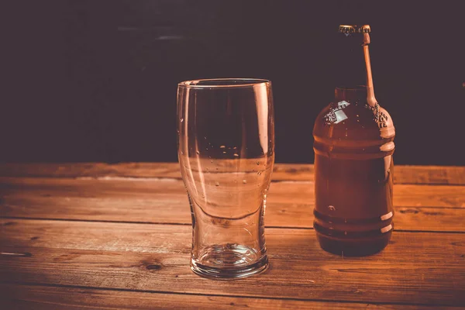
Question: Tell me the actual length of the metal crown cap. Tell me briefly.
Answer: A ruler laid along the metal crown cap would read about 3.0cm.

Question: How wide do my fingers need to spread to hold the brown glass bottle? Tell me briefly.
Answer: Side to side, the width of the brown glass bottle is about 7.2cm.

Question: Tell me the actual length of the brown glass bottle. Tell me briefly.
Answer: Physically, the brown glass bottle is about 21.8cm in length.

Question: the depth at the brown glass bottle? Tell me briefly.
Answer: The brown glass bottle is at a depth of 82.4cm.

Question: Determine the length of the empty beer glass. Tell me briefly.
Answer: Tip to tip, the empty beer glass measures about 17.6cm.

